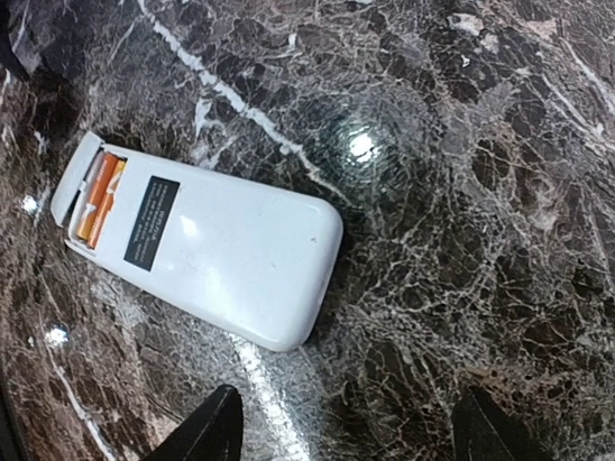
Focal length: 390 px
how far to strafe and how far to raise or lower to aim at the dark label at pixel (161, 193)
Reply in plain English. In the wrist camera view, aligning the jaws with the dark label takes a move of 3.0 inches left and 1.3 inches up.
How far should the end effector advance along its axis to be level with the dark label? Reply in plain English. The approach depth from the fingertips to the dark label is about 2.7 inches.
